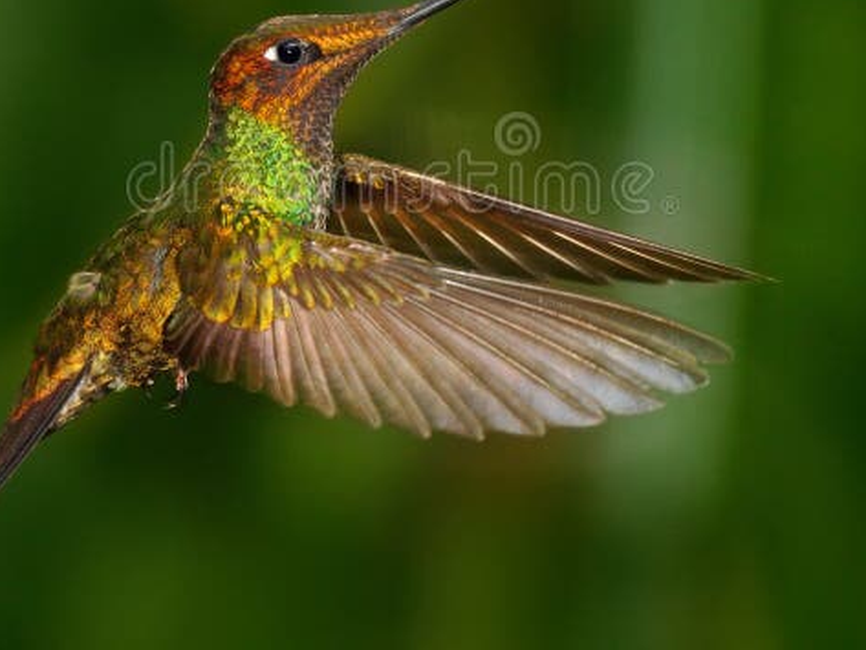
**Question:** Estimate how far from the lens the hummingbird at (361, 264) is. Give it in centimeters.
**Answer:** 35.0 centimeters

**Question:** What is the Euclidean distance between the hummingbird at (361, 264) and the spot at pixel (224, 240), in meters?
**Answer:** 0.023 meters

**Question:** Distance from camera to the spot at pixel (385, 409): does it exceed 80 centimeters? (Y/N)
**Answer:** N

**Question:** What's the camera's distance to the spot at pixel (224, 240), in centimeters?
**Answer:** 35.6 centimeters

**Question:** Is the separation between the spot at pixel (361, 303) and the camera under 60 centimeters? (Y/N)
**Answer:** Y

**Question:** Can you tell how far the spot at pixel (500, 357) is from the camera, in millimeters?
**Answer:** 343 millimeters

